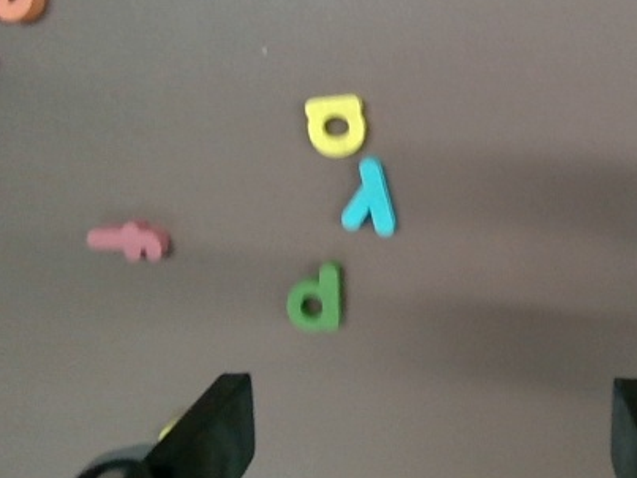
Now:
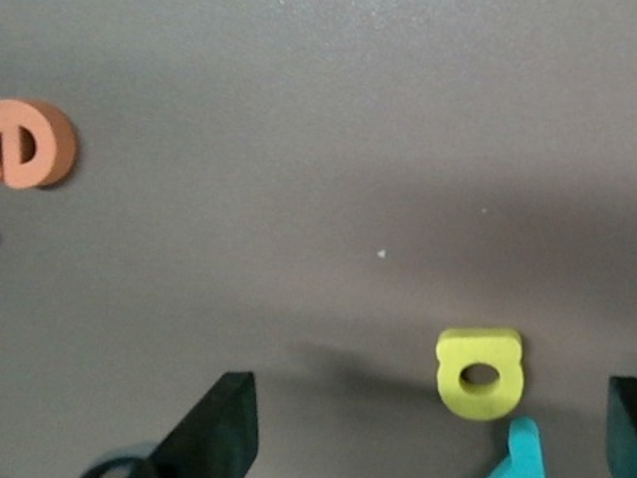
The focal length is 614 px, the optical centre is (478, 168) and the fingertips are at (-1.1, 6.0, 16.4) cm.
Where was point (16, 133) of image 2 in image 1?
out of view
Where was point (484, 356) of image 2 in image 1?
[337, 112]
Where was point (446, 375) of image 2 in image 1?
[314, 126]
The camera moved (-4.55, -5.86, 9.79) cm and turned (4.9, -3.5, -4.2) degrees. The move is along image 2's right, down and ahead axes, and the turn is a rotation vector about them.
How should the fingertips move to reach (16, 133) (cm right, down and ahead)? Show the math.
In image 1: out of view, so can't triangulate
Depth by eye ≈ 16.9 cm
Right of the camera ≈ -12.9 cm
Down from the camera ≈ -1.0 cm
Offset = (right, down, depth) - fingertips = (-12.9, -1.0, 16.9) - (-1.1, 6.0, 16.4) = (-11.8, -7.0, 0.5) cm
Would closing now pinch that exact spot? no
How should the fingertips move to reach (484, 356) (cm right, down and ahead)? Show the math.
In image 1: (337, 112)
Lens distortion: small
Corrected for the turn = (337, 112) rotated by (-4.9, 3.5, 4.2) degrees = (379, 156)
Disparity in y = 156 - 356 = -200 px
Pixels from centre = 156 - 168 = -12 px
Depth = (focal length × move down - pixels from centre × move ahead) / disparity = (614 × (-5.86) - (-12) × 9.79) / (-200) = (-3598.04 - (-117.48)) / (-200) = -3480.56 / (-200) = 17.4 cm
Right of the camera = (x - centre x) × depth / focal length = (484 - 478) × 17.4 / 614 = 0.2 cm
Down from the camera = (y - centre y) × depth / focal length = (356 - 168) × 17.4 / 614 = 5.3 cm
Offset = (right, down, depth) - fingertips = (0.2, 5.3, 17.4) - (-1.1, 6.0, 16.4) = (1.3, -0.7, 1.0) cm
Would closing now pinch that exact spot? maybe
